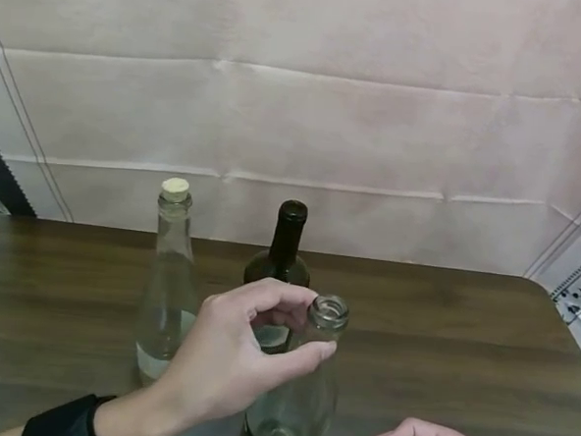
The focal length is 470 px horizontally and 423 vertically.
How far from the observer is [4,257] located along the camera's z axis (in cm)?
71.4

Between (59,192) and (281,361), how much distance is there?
0.54 m

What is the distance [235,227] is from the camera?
0.77m

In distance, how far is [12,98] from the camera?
55.8 cm

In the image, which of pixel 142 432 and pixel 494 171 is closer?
pixel 142 432

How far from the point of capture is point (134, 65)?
0.54 m

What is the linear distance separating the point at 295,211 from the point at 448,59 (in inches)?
10.96

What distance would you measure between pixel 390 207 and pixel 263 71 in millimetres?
313

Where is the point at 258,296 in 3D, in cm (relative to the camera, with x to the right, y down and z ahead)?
(-2.3, 6.3, 33.9)

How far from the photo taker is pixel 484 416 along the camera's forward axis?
24.45 inches

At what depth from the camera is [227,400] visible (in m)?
0.32

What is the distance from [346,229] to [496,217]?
0.24 meters

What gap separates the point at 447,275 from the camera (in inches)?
33.75

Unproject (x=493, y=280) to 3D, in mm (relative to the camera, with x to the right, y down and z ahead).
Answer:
(372, 127, 869)

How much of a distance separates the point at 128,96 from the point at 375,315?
50.4cm

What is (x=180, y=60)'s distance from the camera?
0.54m

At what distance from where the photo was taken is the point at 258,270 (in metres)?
0.51

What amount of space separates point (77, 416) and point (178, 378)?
0.264 feet

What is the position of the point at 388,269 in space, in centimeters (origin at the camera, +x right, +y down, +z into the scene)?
(17.3, 10.1, 83.0)
